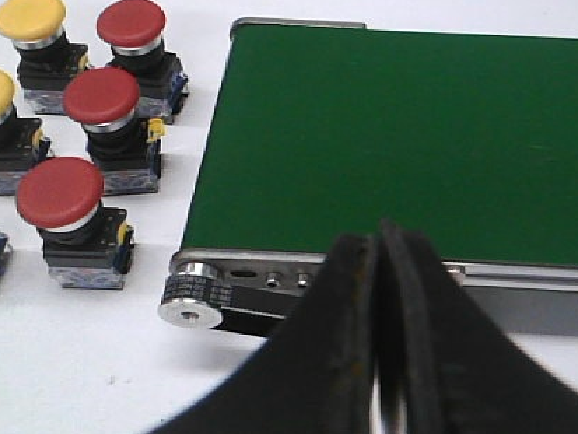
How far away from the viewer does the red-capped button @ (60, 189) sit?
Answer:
0.317 m.
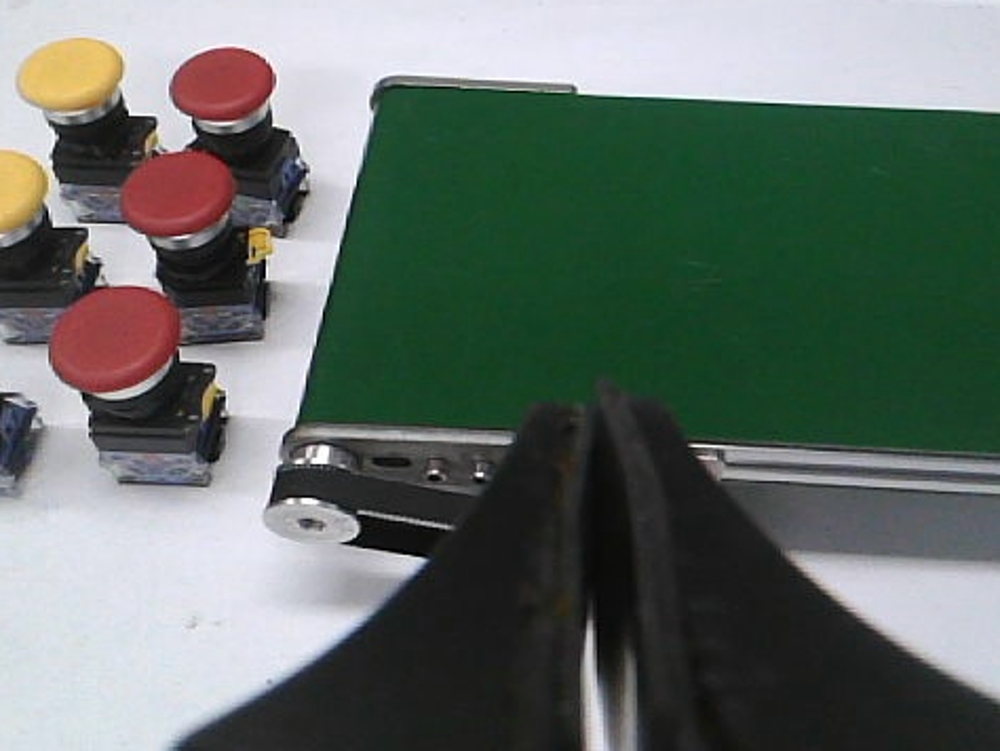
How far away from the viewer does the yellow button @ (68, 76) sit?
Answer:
0.390 m.
